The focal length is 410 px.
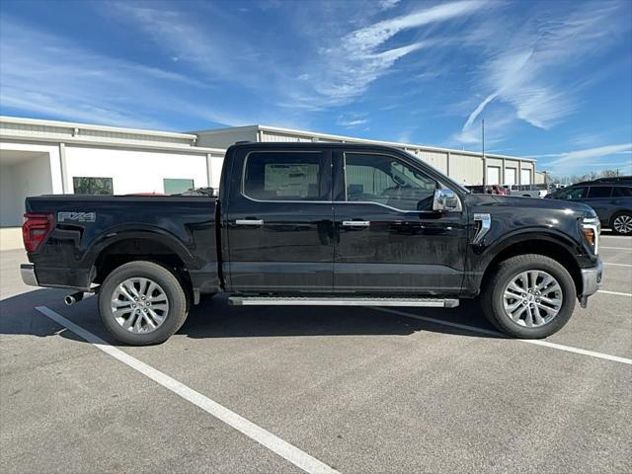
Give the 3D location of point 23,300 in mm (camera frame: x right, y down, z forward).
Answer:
(-4544, 989, 6320)

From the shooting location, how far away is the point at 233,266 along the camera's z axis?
4254mm

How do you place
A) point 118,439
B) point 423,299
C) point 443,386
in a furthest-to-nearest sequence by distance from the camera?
point 423,299
point 443,386
point 118,439

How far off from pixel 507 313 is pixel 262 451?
2.96 m

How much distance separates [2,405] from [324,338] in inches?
111

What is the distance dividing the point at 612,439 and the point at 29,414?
3.99m

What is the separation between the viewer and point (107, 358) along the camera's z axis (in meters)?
3.97

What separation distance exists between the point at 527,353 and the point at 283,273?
251 cm

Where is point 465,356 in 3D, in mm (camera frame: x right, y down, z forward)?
(1419, 1138, 3861)

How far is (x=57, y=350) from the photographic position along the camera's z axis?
420cm

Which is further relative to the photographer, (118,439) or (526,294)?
(526,294)

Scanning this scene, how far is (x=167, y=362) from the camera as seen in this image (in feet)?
12.6

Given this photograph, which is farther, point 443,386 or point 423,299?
point 423,299

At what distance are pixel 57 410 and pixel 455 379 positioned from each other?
3112 mm

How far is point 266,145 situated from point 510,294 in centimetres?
302

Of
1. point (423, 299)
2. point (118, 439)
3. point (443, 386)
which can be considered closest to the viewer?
point (118, 439)

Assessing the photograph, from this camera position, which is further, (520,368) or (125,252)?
(125,252)

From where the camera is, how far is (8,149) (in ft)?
57.1

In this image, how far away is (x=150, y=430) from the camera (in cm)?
275

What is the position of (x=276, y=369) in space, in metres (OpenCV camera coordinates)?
(-0.36, 1.19, 3.64)

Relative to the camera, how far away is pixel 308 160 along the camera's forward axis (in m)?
4.34

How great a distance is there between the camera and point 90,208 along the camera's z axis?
4203 millimetres

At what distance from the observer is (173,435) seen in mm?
2682
